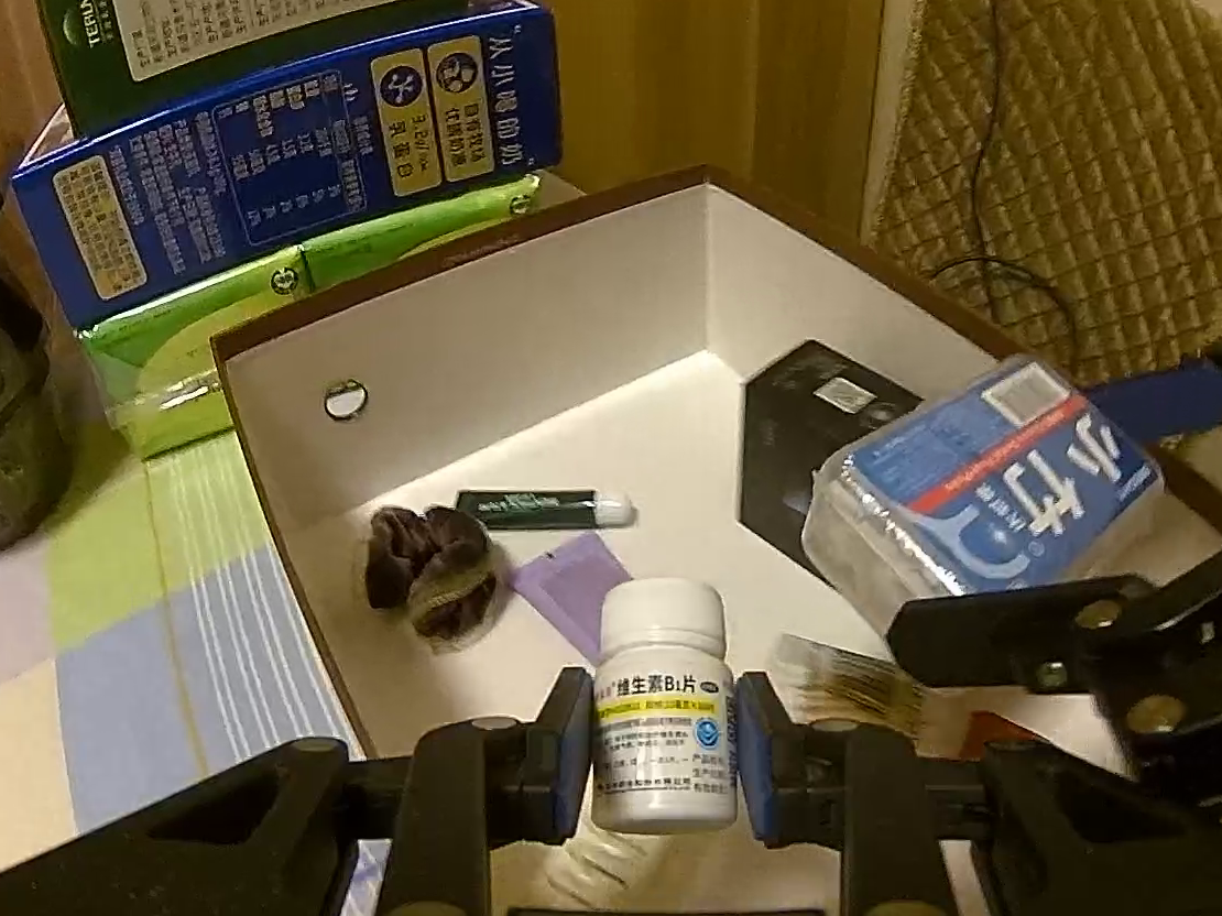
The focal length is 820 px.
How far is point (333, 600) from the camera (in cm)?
33.8
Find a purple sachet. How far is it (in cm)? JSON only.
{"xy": [571, 585], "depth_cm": 33.6}
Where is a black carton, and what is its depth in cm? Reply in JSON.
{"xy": [816, 428], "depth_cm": 30.2}
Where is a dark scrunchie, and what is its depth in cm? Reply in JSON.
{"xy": [434, 571], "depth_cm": 30.8}
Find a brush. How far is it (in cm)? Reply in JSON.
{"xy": [849, 682], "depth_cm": 27.8}
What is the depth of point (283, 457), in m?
0.33
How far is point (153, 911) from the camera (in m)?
0.05
